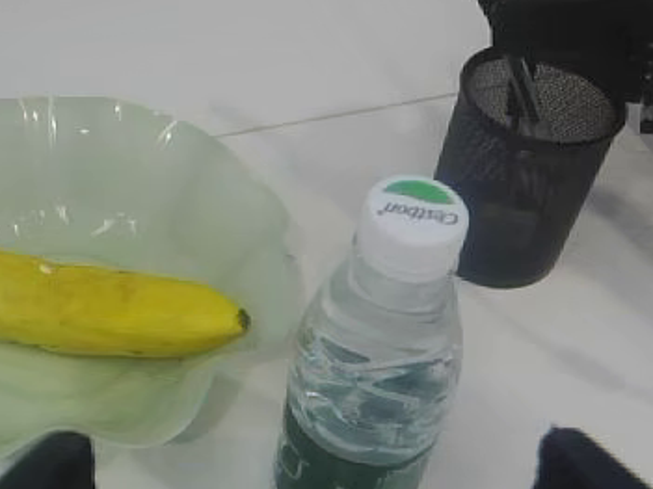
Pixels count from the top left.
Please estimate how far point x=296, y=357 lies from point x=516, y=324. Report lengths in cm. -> Approx. 20.4 centimeters.
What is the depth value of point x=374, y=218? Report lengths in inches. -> Approx. 10.5 inches.
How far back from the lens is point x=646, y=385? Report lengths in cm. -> Approx. 47.4 centimeters.
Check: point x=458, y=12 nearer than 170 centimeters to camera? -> Yep.
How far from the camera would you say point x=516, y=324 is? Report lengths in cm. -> Approx. 49.1 centimeters.
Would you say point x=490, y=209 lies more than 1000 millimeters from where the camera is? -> Nope.
